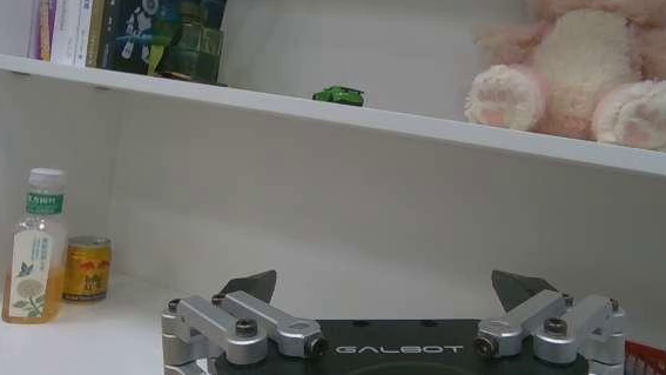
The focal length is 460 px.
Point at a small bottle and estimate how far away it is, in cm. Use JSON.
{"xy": [34, 279], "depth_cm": 59.7}
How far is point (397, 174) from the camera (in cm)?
67.9
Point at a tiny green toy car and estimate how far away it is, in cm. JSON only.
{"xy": [342, 95], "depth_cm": 50.3}
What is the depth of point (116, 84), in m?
0.533
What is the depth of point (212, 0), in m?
0.728
